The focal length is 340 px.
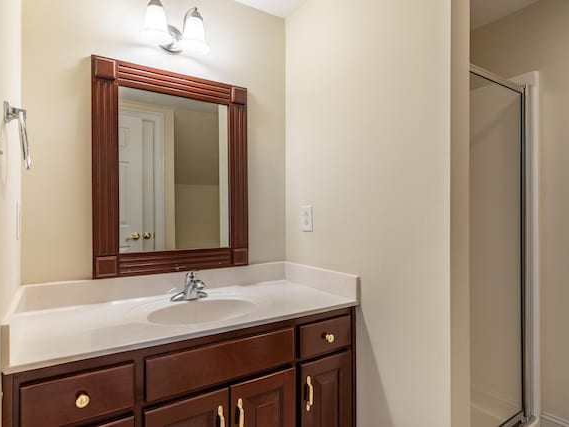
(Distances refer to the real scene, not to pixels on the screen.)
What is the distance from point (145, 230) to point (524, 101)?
2.08 metres

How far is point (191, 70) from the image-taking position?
1.61 meters

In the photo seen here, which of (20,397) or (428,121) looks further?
(428,121)

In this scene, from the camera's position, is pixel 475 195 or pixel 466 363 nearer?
pixel 466 363

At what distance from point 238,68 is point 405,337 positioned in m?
1.49

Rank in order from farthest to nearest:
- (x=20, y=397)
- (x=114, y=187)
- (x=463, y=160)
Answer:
(x=114, y=187)
(x=463, y=160)
(x=20, y=397)

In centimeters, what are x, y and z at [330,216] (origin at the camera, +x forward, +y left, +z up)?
(162, -22, -1)

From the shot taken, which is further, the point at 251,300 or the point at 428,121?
the point at 251,300

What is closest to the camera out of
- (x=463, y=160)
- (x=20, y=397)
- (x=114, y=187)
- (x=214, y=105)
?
(x=20, y=397)

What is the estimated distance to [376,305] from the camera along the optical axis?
1.39 meters

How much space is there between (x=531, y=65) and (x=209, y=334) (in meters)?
2.19

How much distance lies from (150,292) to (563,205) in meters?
2.13

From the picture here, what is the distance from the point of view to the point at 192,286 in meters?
1.46

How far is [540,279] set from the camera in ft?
6.06

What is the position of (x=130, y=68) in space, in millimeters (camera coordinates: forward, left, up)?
(1440, 662, 623)

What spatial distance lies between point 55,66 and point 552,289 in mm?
2597

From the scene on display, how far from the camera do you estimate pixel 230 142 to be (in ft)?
5.63

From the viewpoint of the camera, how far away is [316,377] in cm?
133

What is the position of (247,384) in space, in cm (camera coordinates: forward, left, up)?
(116, 13, -59)

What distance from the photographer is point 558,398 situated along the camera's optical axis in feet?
5.87

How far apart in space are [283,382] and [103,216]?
97 centimetres

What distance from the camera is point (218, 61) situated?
169cm

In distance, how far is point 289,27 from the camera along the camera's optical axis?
1884 mm
